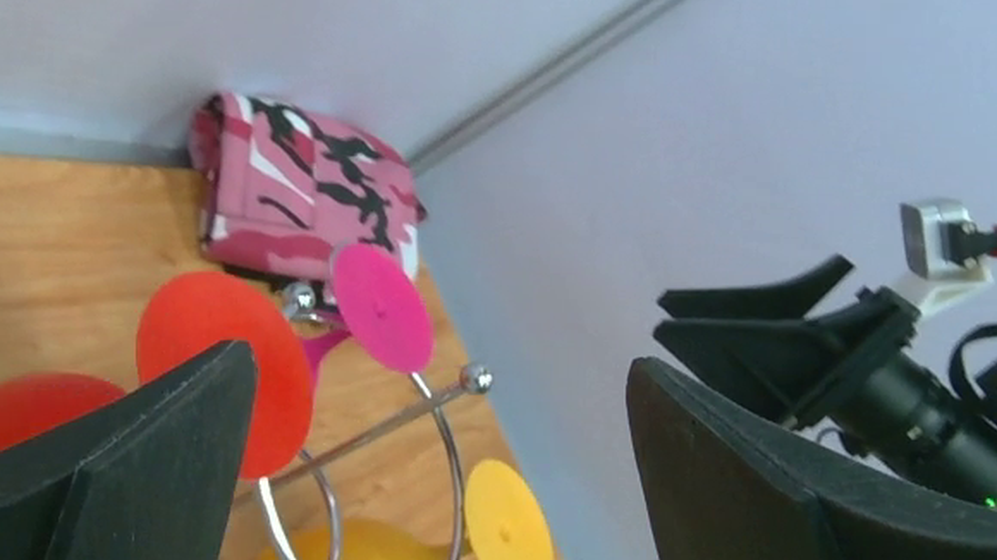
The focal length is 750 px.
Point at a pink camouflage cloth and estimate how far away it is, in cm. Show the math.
Pixel: (311, 184)
Edge pixels: (291, 277), (317, 114)
Span in the image = sqrt((317 - 291)^2 + (277 - 114)^2) = 165 px
Real span: about 16.5 cm
Depth = focal length * real span / span in the image = 750 * 16.5 / 165 = 75.0 cm
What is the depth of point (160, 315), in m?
0.24
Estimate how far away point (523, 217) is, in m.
0.95
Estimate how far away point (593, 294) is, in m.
0.91
